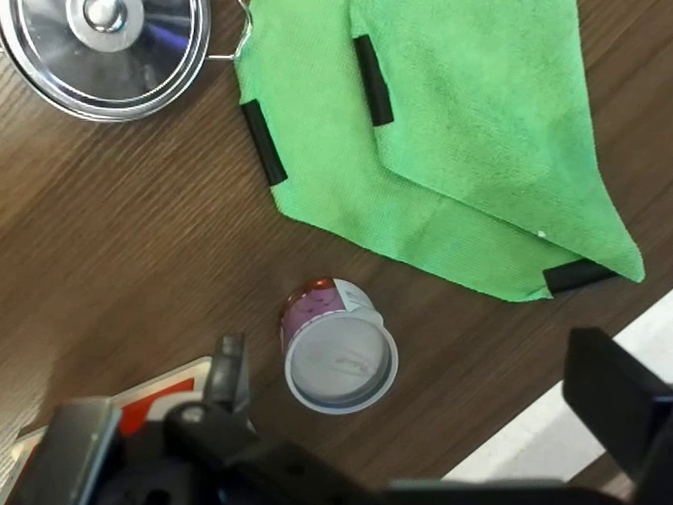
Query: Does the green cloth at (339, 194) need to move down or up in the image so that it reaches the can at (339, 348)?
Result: down
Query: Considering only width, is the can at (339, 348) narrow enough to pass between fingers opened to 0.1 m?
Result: yep
